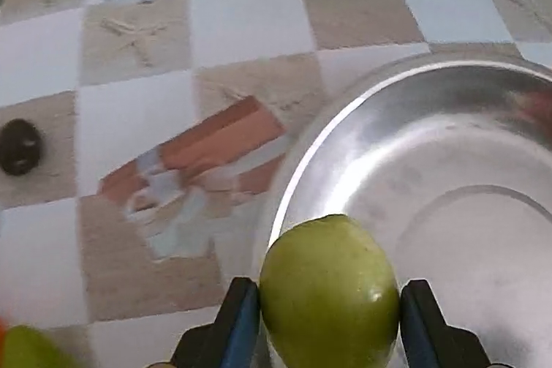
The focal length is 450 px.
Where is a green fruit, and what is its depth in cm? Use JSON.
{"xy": [326, 278], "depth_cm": 11.1}
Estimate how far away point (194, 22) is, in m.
0.241
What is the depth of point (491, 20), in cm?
27.2
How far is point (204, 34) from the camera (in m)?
0.238
